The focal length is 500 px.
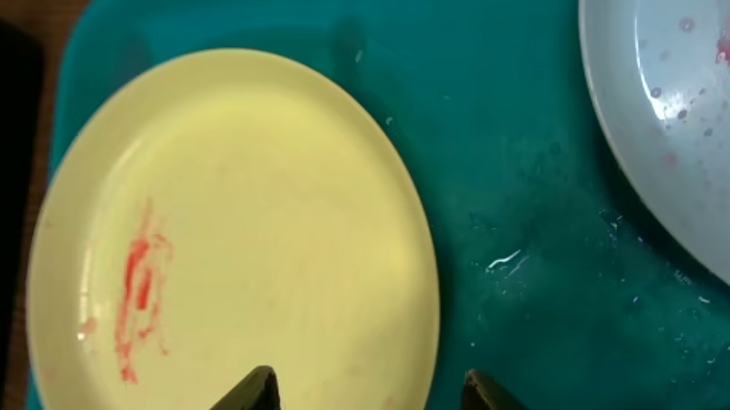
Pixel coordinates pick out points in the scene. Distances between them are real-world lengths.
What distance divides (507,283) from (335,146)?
0.256ft

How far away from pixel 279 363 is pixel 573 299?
0.11 meters

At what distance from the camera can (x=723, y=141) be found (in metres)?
0.14

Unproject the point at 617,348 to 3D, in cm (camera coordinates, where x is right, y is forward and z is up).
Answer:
(7.8, 15.1, -4.4)

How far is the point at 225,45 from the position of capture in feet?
0.72

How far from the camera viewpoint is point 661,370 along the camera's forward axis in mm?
146

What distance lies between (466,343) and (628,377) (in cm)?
5.0

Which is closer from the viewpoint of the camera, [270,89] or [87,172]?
[270,89]

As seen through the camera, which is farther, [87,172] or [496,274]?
[87,172]

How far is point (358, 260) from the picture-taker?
7.13 inches

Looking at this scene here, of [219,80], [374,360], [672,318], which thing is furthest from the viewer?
[219,80]

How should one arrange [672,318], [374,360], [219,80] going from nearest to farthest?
[672,318], [374,360], [219,80]

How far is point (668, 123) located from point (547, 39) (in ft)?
0.16

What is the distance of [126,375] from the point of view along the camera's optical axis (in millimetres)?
221

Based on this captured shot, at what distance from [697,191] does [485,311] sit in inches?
2.83

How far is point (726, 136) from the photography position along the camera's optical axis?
139 millimetres

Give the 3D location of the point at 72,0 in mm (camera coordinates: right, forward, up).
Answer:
(-155, 264, 108)

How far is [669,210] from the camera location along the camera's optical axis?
135mm

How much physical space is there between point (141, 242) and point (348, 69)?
12.0 cm

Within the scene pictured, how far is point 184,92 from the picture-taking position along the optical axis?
0.682 feet

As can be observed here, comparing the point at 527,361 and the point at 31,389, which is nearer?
the point at 527,361

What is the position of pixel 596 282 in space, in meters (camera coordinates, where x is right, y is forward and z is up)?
(0.073, 0.155, -0.024)

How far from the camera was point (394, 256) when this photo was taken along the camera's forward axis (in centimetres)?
17.3
